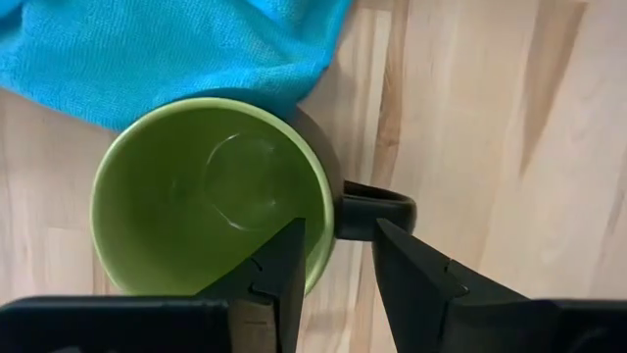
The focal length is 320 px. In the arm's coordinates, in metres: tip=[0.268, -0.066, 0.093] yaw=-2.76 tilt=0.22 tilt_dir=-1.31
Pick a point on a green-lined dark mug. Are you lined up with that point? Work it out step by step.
Green-lined dark mug: pixel (214, 171)
Where the gripper would land: (341, 223)
Offset right in the picture ≈ -0.066 m
Offset up in the picture ≈ 0.015 m
Picture right, in the arm's axes = (cos(yaw), sin(yaw)) = (cos(-2.76), sin(-2.76)) = (-0.928, -0.372)
Picture up, in the arm's axes = (-sin(yaw), cos(yaw)) = (0.372, -0.928)
Move = offset right · picture right + offset up · picture up = -0.066 · (-0.928, -0.372) + 0.015 · (0.372, -0.928) = (0.067, 0.011) m
New position = tip + move = (0.268, -0.066) + (0.067, 0.011) = (0.335, -0.055) m
Distance to move = √(0.067² + 0.011²) = 0.068 m
Lined up (within 0.02 m)? 0.068 ≥ 0.02, so no
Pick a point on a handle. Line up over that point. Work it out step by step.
Handle: pixel (370, 204)
Where the gripper would land: (341, 223)
Offset right in the picture ≈ 0.012 m
Offset up in the picture ≈ 0.007 m
Picture right, in the arm's axes = (cos(yaw), sin(yaw)) = (cos(-2.76), sin(-2.76)) = (-0.928, -0.372)
Picture up, in the arm's axes = (-sin(yaw), cos(yaw)) = (0.372, -0.928)
Move = offset right · picture right + offset up · picture up = 0.012 · (-0.928, -0.372) + 0.007 · (0.372, -0.928) = (-0.009, -0.011) m
New position = tip + move = (0.268, -0.066) + (-0.009, -0.011) = (0.259, -0.077) m
Distance to move = √((-0.009)² + (-0.011)²) = 0.014 m
Already lined up (within 0.02 m)? 0.014 < 0.02, so yes
